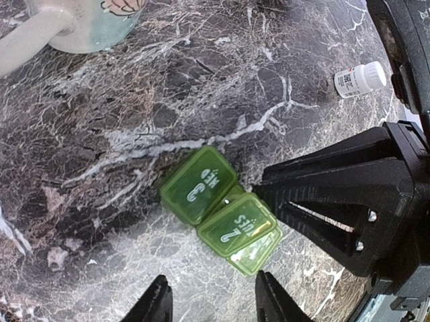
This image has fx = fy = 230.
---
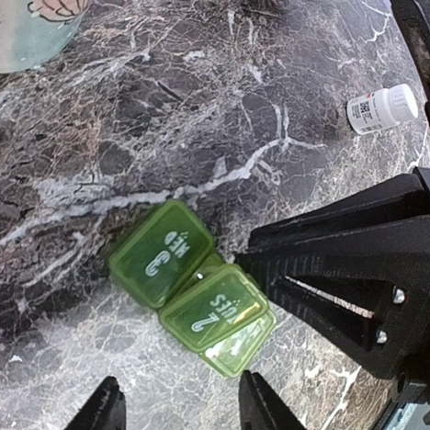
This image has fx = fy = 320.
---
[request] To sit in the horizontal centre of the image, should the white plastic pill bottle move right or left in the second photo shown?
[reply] Left
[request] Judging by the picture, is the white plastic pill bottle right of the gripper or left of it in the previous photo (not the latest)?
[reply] Right
